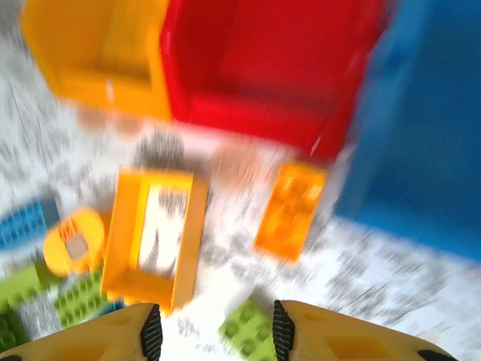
Q: If the blue lego seen at 29,223 should be pushed toward the orange lego seen at 125,282, do the fingers go on its right or left side in the camera image? Format: JSON
A: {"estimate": "left"}
Q: If this photo is mirrored horizontally, which side of the blue lego seen at 29,223 will the orange lego seen at 125,282 be on, left or right? Format: JSON
A: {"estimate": "left"}
